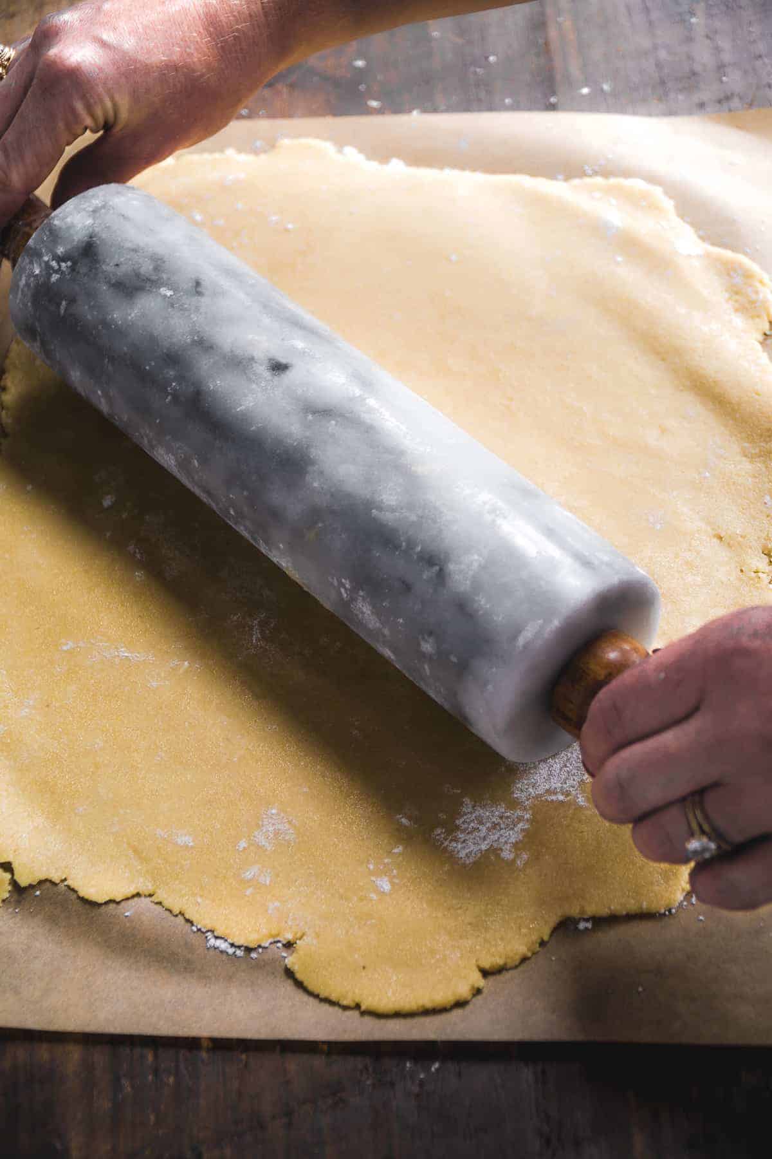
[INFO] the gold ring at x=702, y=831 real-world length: 1.8 centimetres
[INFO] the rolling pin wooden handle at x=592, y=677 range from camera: 40.9 centimetres
